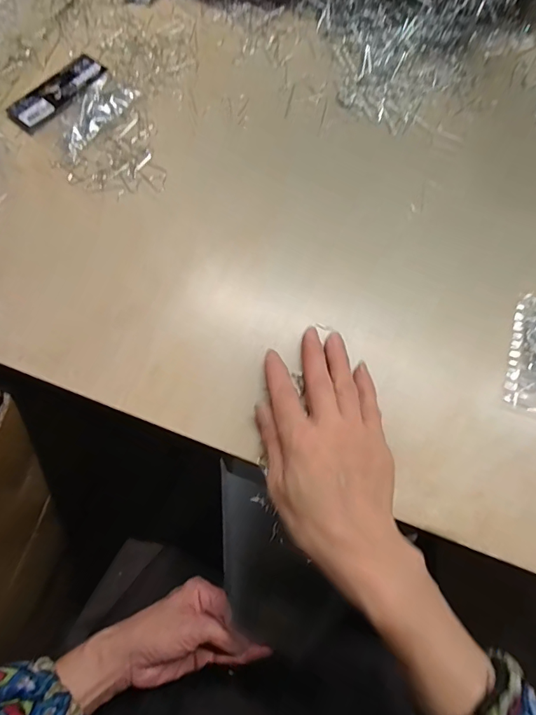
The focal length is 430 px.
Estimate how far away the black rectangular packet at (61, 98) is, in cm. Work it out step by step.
Edges: (16, 124), (98, 61)
Physical span ≈ 10.0 cm
Span in pixels = √((98 − 16)² + (124 − 61)²) = 103 px
Distance from the camera = focal length × physical span ÷ span in pixels = 430 × 10.0 ÷ 103 = 41.7 cm
